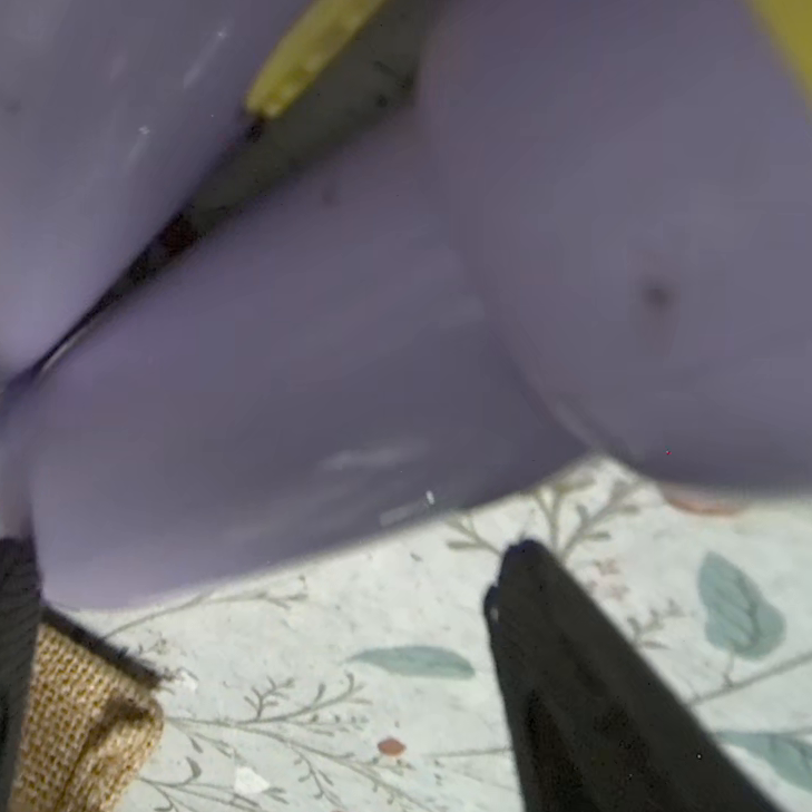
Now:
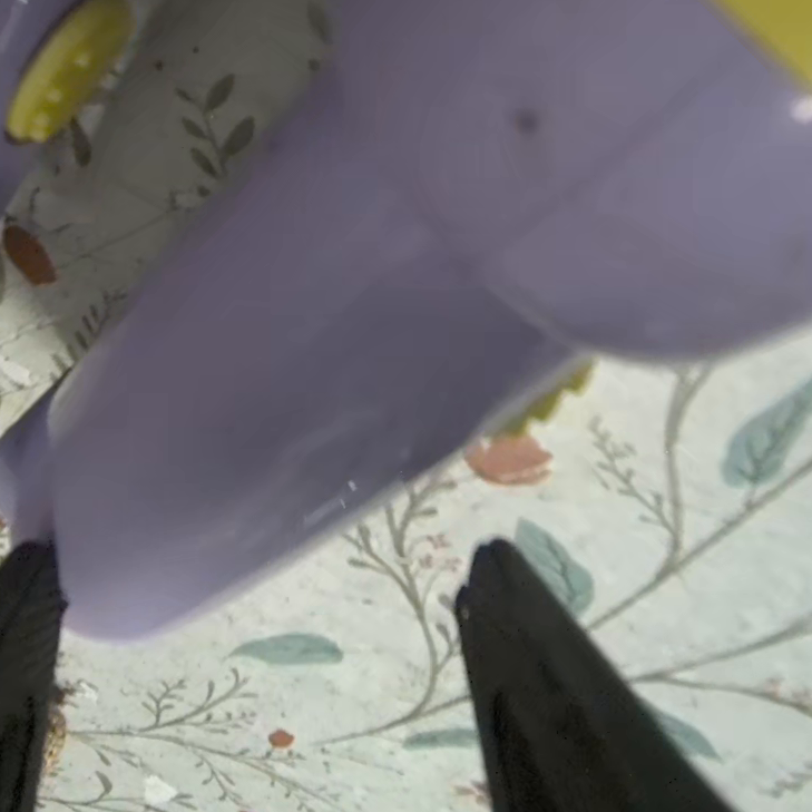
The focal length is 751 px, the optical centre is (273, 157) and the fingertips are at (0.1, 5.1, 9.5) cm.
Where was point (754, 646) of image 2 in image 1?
out of view
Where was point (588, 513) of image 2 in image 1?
[794, 551]
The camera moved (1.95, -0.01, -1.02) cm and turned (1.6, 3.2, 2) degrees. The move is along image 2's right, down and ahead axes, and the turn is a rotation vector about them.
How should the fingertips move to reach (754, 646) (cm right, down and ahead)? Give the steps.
Same point in image 1: out of view, so can't triangulate
Depth: about 12.3 cm
Right of the camera: about 7.9 cm
Down from the camera: about 7.5 cm
From the fingertips = (right, down, depth) - fingertips = (7.9, 7.5, 12.3) - (0.1, 5.1, 9.5) = (7.8, 2.4, 2.8) cm
Would the fingertips close on that exact spot? no
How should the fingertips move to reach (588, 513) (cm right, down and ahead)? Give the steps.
Same point in image 1: (794, 551)
Lens distortion: small
Corrected for the turn = (794, 551) rotated by (-1.6, -3.2, -2) degrees = (754, 546)
Shift in x = 754 - 588 = 166 px
Pixels from centre = 754 - 273 = 481 px
Depth = (focal length * move right - pixels from centre * move ahead) / shift = (751 * 1.95 - 481 * (-1.02)) / 166 = (1464.45 - (-490.62)) / 166 = 1955.07 / 166 = 11.8 cm
Right of the camera: about 4.9 cm
Down from the camera: about 5.2 cm
From the fingertips = (right, down, depth) - fingertips = (4.9, 5.2, 11.8) - (0.1, 5.1, 9.5) = (4.8, 0.1, 2.3) cm
Would the fingertips close on that exact spot? no
